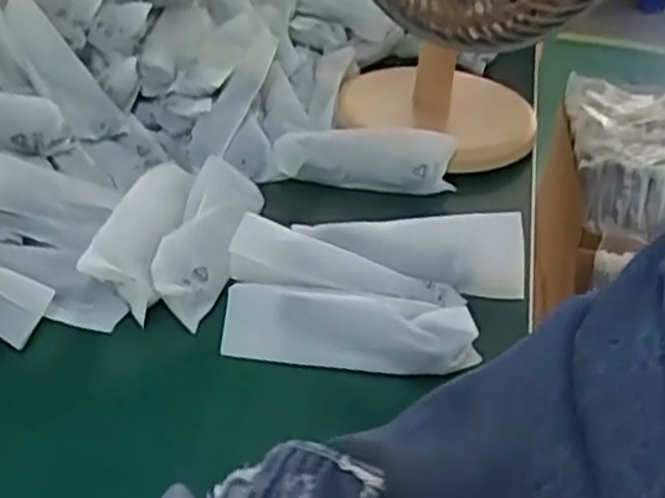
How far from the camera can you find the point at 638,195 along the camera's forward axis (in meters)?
1.360

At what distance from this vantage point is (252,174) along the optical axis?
66.2cm

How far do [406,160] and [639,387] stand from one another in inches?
17.68

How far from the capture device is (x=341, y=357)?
48.9cm

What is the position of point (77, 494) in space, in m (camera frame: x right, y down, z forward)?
(-0.178, 0.172, 0.570)

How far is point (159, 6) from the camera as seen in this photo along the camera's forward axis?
76.3cm

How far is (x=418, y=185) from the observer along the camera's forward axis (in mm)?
655

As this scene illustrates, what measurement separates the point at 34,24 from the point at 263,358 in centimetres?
36.8

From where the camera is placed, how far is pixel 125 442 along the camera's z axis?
55.2 centimetres

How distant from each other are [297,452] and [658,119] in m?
1.536

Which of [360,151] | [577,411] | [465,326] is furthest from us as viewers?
[360,151]

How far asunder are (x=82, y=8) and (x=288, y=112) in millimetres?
197

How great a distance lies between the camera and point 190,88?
2.180 ft

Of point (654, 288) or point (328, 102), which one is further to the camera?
point (328, 102)

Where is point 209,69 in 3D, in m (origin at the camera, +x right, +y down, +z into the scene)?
(-0.102, -0.149, 0.673)

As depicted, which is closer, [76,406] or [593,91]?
[76,406]

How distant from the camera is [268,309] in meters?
0.501

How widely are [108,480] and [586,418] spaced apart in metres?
0.433

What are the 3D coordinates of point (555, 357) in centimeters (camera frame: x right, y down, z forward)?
(6.5, 3.2, 23.4)

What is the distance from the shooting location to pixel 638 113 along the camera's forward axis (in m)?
1.633

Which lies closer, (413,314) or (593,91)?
(413,314)

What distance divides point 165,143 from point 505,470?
0.495 m

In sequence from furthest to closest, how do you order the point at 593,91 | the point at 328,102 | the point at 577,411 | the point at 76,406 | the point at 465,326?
the point at 593,91 > the point at 328,102 > the point at 76,406 > the point at 465,326 > the point at 577,411
